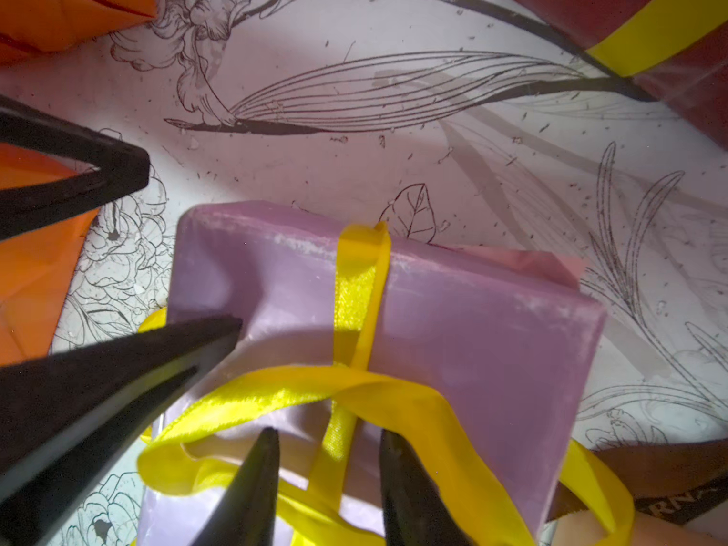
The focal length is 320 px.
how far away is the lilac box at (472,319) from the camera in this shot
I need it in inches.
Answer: 3.9 inches.
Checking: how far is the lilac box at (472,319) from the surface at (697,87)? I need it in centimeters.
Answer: 13.1 centimeters.
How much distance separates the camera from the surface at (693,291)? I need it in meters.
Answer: 0.168 meters.
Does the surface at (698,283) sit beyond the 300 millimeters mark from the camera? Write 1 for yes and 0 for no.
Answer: 0
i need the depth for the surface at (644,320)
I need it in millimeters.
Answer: 171 millimeters.
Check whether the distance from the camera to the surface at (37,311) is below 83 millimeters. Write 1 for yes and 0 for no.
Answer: 0
